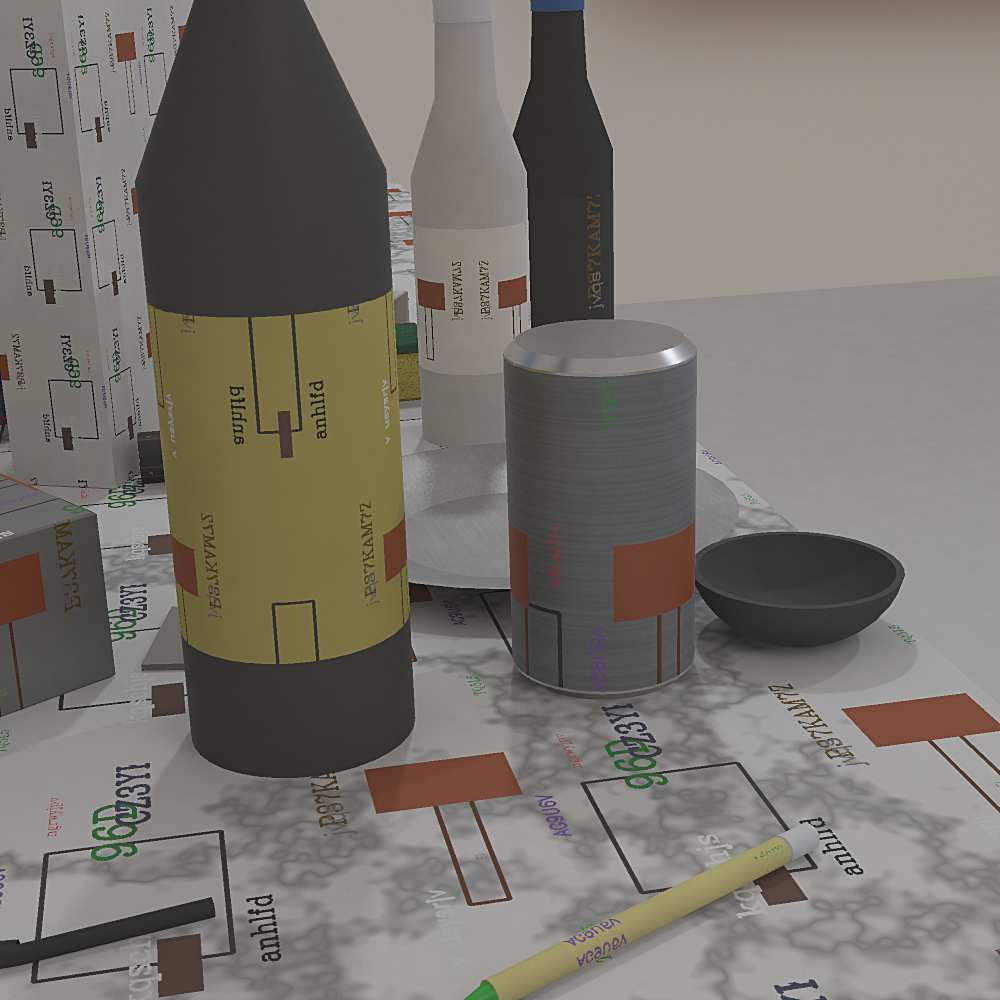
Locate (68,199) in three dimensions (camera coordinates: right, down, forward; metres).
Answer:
(-0.202, -0.141, 0.762)

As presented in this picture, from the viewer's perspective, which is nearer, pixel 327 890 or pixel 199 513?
pixel 327 890

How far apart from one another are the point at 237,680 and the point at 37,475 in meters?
0.343

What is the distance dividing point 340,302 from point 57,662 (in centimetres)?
18.9

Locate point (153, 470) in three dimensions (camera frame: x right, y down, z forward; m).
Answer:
(-0.171, -0.015, 0.802)

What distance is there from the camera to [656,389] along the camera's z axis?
0.532 m

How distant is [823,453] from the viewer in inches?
151.14

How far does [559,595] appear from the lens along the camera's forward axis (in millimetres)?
555

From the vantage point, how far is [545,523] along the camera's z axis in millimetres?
550

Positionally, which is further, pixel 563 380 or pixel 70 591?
pixel 70 591

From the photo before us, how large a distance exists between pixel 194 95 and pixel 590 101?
47.6 cm

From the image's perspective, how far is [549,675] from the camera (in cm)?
56.8

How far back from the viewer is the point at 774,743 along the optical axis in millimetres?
533

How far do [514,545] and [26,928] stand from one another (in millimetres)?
208

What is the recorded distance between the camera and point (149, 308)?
49.5 centimetres

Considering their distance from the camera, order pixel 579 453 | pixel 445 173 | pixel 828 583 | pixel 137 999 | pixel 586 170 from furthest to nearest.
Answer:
pixel 586 170
pixel 445 173
pixel 828 583
pixel 579 453
pixel 137 999

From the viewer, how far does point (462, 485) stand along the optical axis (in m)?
0.773
